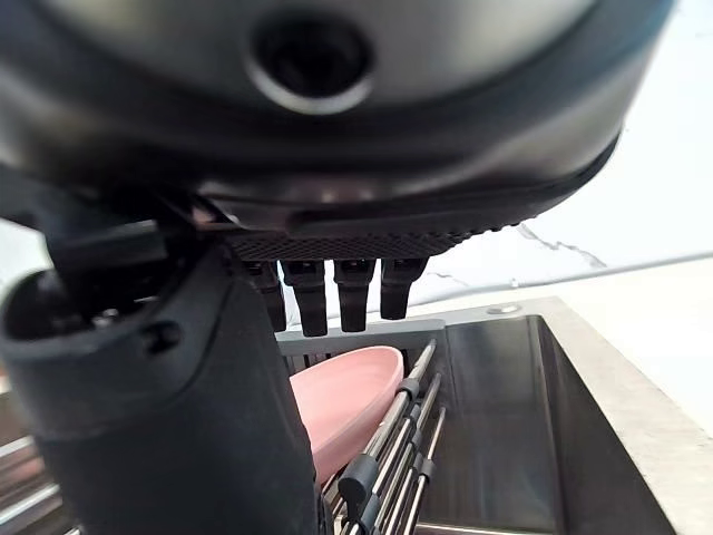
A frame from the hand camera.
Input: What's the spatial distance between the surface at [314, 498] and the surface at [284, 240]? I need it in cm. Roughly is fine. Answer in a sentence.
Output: A straight line from the surface at [314, 498] to the surface at [284, 240] would be 6cm long.
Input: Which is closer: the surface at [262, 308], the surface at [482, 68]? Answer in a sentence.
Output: Depth-wise, of the surface at [262, 308] and the surface at [482, 68], the nearer is the surface at [482, 68].
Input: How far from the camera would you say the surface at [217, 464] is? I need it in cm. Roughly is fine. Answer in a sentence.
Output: The picture puts the surface at [217, 464] at a depth of 6cm.
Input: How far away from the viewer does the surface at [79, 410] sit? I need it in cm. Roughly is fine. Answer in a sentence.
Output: The distance from the camera to the surface at [79, 410] is 5cm.
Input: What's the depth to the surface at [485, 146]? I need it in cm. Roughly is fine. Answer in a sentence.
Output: The surface at [485, 146] is at a depth of 6cm.
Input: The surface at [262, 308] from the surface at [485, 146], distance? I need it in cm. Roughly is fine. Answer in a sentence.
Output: The real-world distance between the surface at [262, 308] and the surface at [485, 146] is approximately 5cm.
